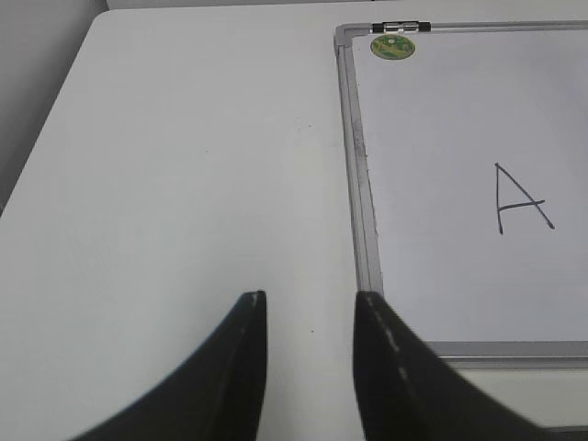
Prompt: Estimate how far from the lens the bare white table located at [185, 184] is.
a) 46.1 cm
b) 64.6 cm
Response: a

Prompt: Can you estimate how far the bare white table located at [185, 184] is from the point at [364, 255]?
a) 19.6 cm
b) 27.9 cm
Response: a

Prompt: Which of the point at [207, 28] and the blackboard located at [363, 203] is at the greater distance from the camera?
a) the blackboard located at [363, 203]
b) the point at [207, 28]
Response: b

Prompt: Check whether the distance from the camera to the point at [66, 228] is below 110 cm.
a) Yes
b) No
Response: a

